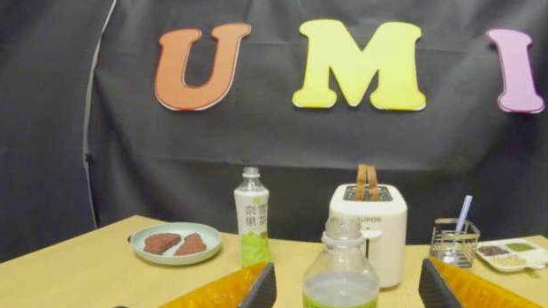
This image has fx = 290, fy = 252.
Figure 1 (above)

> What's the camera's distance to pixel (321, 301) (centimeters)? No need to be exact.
17 cm
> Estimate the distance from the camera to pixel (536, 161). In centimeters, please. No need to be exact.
51 cm
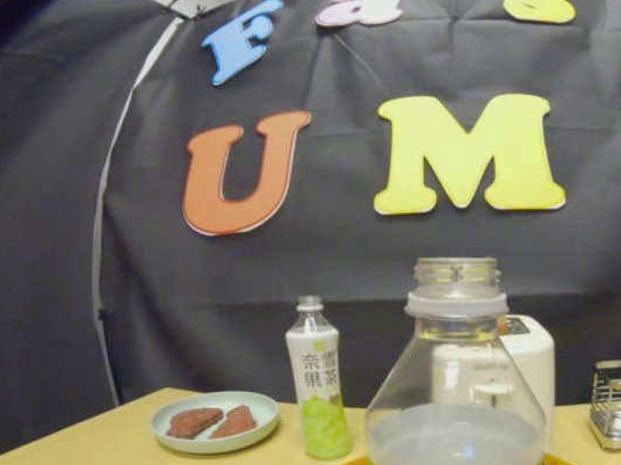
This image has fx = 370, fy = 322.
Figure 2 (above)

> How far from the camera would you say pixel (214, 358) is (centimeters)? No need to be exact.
70 cm
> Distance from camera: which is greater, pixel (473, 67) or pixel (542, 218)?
pixel (473, 67)
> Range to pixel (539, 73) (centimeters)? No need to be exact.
59 cm
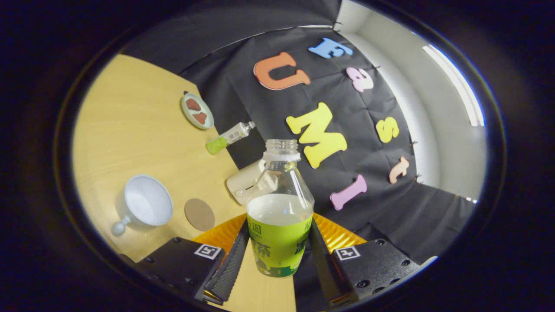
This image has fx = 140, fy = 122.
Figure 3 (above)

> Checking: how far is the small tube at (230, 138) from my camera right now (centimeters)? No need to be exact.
46 cm
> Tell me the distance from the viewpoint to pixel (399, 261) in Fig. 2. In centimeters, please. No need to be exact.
60 cm
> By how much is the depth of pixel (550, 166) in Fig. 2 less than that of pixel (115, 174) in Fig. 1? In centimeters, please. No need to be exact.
29 cm
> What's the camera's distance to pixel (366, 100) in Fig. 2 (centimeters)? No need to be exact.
71 cm
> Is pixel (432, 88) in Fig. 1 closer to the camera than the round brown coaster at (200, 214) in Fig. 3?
no
